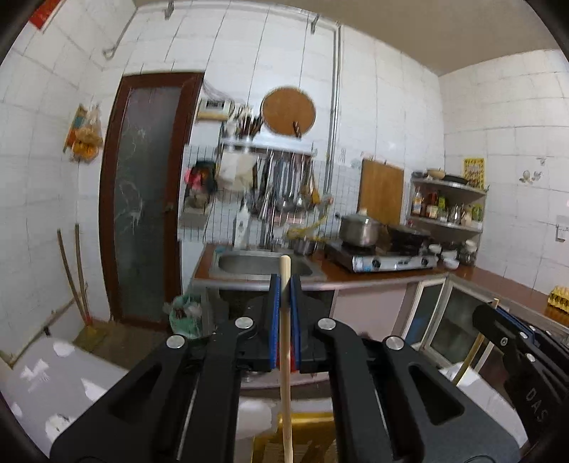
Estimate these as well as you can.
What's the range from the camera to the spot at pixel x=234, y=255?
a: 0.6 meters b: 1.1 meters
b: 1.1 meters
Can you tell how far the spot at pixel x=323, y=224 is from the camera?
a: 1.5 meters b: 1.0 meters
a: 1.5 meters
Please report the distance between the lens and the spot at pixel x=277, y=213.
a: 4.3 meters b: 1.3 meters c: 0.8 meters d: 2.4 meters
b: 1.3 meters
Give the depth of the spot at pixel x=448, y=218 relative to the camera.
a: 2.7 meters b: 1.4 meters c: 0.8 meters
b: 1.4 meters
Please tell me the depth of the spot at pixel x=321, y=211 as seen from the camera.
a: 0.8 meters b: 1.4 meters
b: 1.4 meters
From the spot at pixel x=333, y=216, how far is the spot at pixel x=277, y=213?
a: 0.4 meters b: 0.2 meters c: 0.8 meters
a: 0.4 meters
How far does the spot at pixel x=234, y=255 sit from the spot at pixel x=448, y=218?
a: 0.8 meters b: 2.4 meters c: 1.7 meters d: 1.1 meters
c: 1.7 meters
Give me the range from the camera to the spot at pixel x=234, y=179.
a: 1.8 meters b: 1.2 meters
b: 1.2 meters
